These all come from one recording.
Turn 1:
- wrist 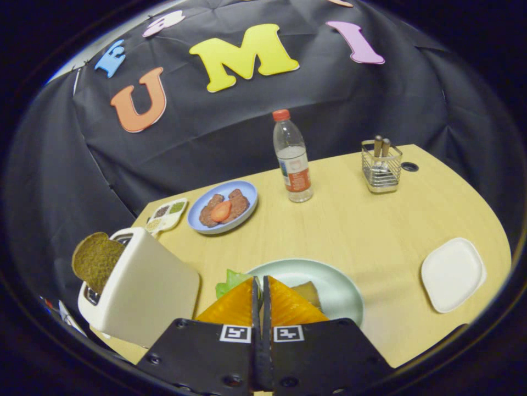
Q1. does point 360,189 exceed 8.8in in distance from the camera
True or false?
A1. true

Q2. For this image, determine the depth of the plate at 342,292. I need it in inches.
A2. 7.7in

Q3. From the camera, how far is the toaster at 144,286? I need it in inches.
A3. 6.3in

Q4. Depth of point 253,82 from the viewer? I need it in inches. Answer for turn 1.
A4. 20.9in

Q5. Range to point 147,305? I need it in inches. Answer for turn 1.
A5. 5.7in

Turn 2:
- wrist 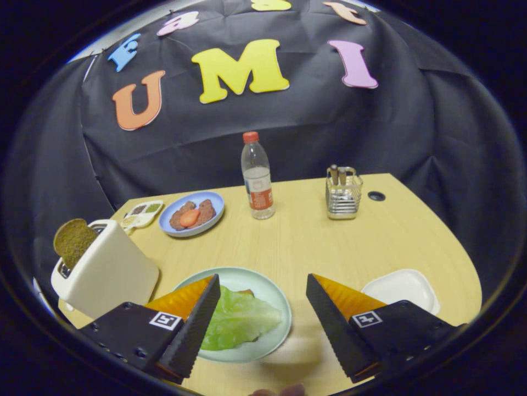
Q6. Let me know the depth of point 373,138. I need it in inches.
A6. 25.3in

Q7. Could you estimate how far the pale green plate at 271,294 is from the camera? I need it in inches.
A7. 9.4in

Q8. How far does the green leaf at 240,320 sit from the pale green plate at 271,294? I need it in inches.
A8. 2.9in

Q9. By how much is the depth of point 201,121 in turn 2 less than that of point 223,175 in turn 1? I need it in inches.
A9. 4.5in

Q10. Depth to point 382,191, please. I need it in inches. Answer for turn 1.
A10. 13.7in

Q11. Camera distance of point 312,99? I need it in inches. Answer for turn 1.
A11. 21.6in

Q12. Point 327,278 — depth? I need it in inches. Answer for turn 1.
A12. 8.8in

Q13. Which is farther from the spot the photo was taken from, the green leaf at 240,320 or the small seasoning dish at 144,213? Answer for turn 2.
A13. the small seasoning dish

